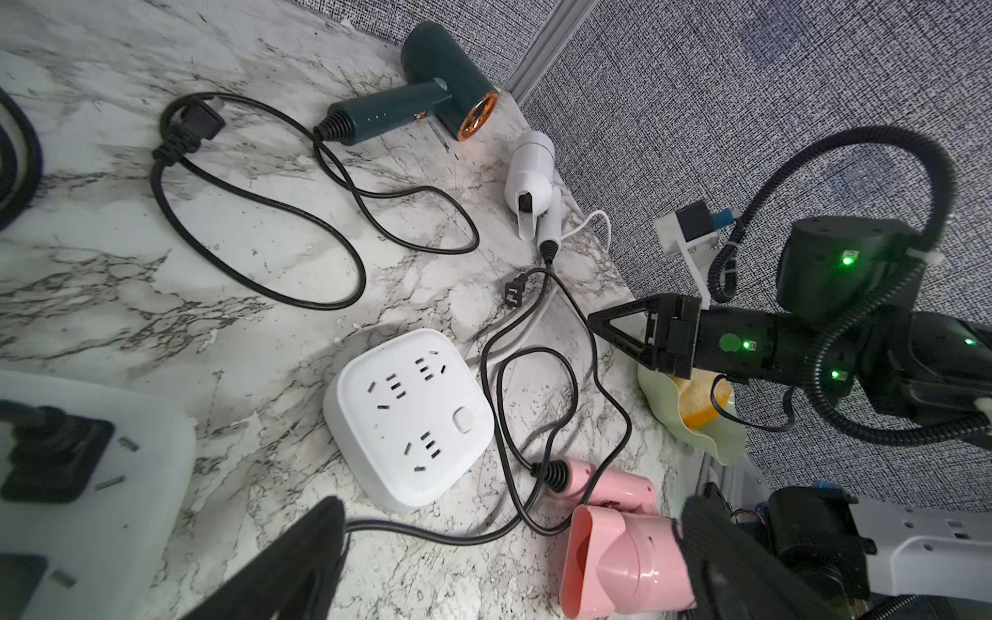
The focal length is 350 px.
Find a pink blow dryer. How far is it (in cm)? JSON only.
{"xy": [625, 564], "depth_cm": 25.2}
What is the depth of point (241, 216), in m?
0.231
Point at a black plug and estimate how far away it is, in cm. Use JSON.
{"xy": [198, 125], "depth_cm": 22.2}
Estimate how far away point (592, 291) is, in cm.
52.6
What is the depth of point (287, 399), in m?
0.203
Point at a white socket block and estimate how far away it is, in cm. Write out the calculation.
Pixel: (408, 414)
Opposite edges: (369, 350), (450, 487)
Size in the image = sqrt((450 - 369)**2 + (487 - 350)**2) = 159 px
True size ~ 9.4 cm
Depth = focal length * true size / size in the image = 350 * 9.4 / 159 = 20.7 cm
